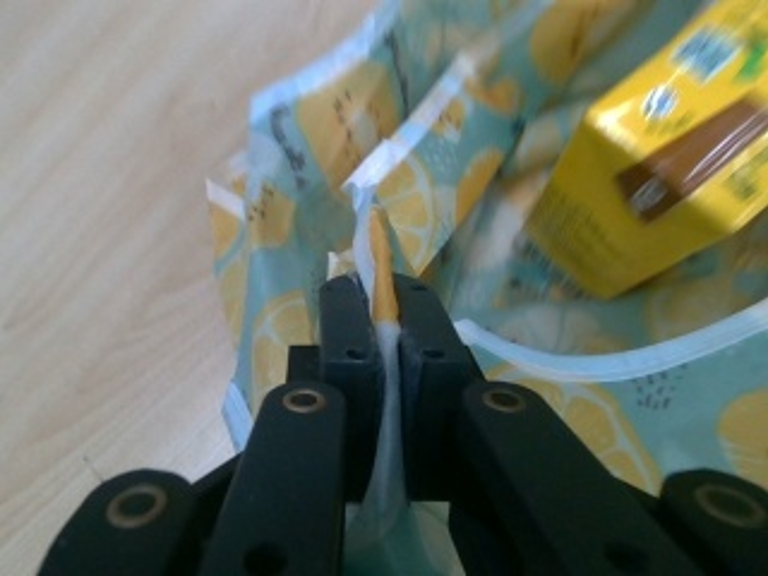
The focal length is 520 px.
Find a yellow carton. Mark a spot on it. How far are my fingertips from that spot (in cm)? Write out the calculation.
Where the fingertips would meet: pixel (361, 322), depth ≈ 11.4 cm
Yellow carton: pixel (692, 145), depth ≈ 11.1 cm
Ahead = object depth - fingertip depth = 11.1 - 11.4 = -0.3 cm
Right of the fingertips ≈ 7.1 cm
Down from the fingertips ≈ -3.8 cm
Straight-line distance = √(ahead² + right² + down²) = √((-0.3)² + 7.1² + (-3.8)²) = 8.1 cm
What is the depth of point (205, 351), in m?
0.241
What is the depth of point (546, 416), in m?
0.068
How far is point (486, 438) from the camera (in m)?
0.064
